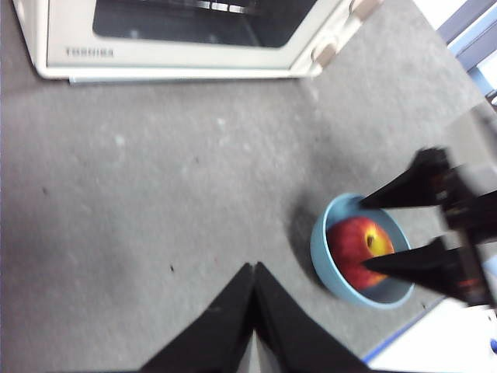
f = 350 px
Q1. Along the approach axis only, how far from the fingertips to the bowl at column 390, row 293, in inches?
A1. roughly 7.8in

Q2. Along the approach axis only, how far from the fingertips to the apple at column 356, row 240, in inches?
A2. roughly 8.4in

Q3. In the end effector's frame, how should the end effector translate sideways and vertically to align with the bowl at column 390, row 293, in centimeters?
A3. 13.9cm to the right and 15.8cm down

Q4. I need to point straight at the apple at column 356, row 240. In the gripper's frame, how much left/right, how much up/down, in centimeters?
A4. 10.2cm to the right and 10.6cm down

